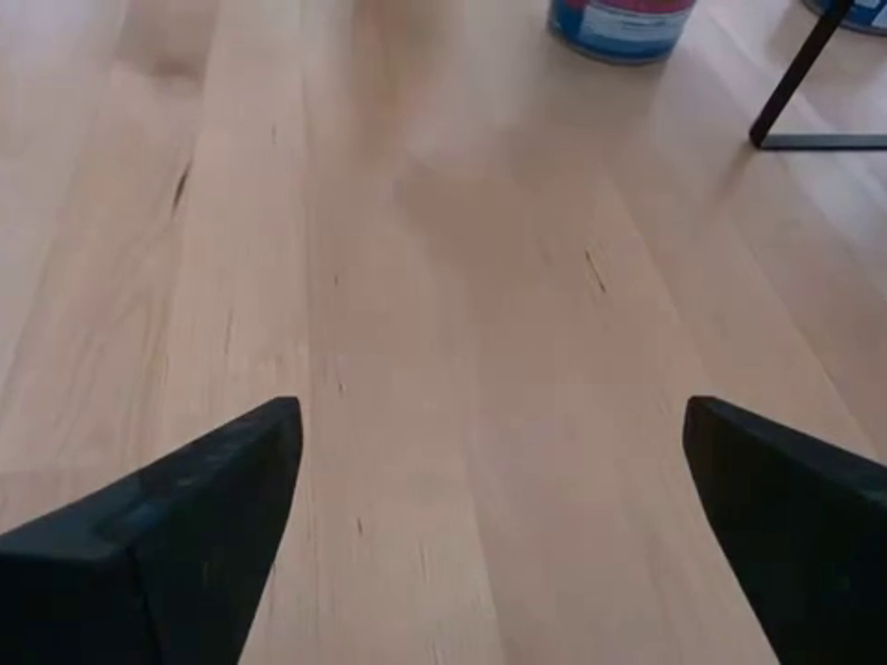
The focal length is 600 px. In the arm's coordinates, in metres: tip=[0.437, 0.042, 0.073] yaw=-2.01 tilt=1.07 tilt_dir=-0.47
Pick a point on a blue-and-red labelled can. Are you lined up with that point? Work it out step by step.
Blue-and-red labelled can: at (623, 30)
Spot straight below the gripper: (451, 580)
Error right in the image ≈ 0.098 m
Error up in the image ≈ 0.292 m
Image right, in the arm's axes = (cos(yaw), sin(yaw)) = (cos(-2.01), sin(-2.01)) = (-0.425, -0.905)
Image up, in the arm's axes = (-sin(yaw), cos(yaw)) = (0.905, -0.425)
Move = error right × image right + error up × image up = 0.098 × (-0.425, -0.905) + 0.292 × (0.905, -0.425) = (0.223, -0.213) m
New position = tip + move = (0.437, 0.042) + (0.223, -0.213) = (0.660, -0.171) m
Length of the move = √(0.223² + (-0.213)²) = 0.308 m
Lined up (within 0.02 m)? 0.308 ≥ 0.02, so no
